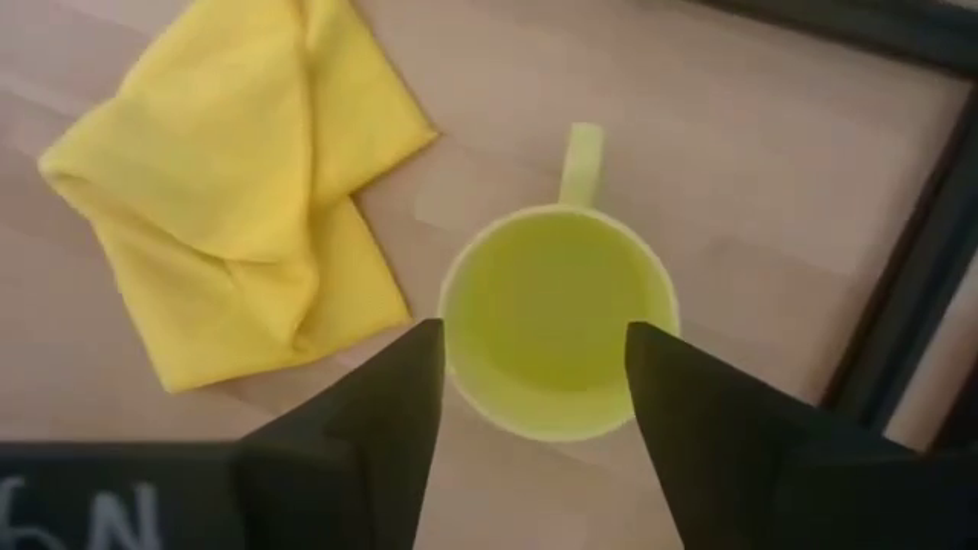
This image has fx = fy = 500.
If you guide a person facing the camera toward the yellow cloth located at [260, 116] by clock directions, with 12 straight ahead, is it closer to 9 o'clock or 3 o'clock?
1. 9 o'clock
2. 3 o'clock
2

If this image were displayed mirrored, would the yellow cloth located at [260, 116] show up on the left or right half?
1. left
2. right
2

